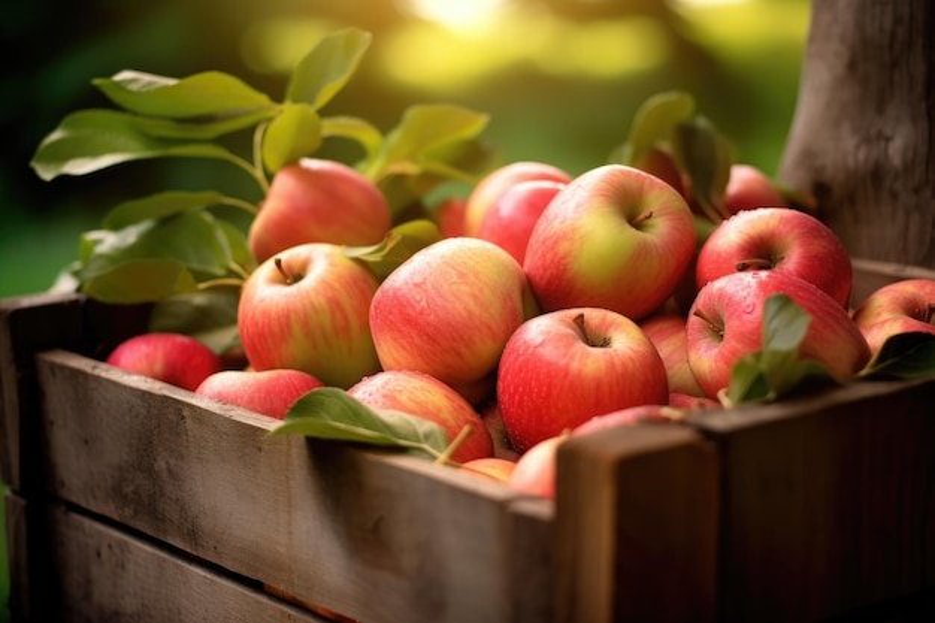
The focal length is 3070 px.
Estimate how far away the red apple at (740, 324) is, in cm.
134.9
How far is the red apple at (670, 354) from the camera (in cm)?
141.6
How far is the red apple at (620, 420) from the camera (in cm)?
128.6
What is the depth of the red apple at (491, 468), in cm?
133.9
